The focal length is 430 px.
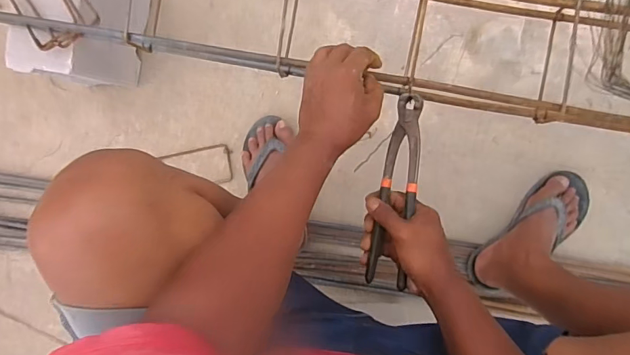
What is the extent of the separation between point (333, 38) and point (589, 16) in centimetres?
40.8

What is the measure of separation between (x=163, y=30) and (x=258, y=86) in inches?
7.61

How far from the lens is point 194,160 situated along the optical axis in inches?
32.09

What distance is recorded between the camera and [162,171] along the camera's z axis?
1.292 feet

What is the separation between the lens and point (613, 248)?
0.782m

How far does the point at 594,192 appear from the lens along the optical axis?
2.563 ft

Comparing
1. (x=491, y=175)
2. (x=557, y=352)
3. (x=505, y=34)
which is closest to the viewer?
(x=557, y=352)

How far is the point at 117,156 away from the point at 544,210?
665mm

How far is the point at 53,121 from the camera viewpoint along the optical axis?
832 millimetres

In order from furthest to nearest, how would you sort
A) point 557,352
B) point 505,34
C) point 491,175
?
1. point 491,175
2. point 505,34
3. point 557,352

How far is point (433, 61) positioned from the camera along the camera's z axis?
0.776 metres

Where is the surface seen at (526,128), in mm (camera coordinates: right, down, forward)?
(379, -88, 771)

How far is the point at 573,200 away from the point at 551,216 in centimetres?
6.0

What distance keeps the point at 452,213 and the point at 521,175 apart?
5.56 inches

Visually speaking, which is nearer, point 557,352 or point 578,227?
point 557,352

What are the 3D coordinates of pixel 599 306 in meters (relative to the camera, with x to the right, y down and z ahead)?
(0.313, 0.142, 0.471)

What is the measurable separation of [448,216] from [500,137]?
17.2 cm

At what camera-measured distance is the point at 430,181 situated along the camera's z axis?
2.632 feet

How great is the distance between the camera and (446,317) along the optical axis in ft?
1.411

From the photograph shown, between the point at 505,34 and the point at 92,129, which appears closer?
the point at 505,34

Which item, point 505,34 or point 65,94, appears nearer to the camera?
point 505,34

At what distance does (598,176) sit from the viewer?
2.553 feet

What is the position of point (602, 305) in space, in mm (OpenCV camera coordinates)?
(314, 140, 469)
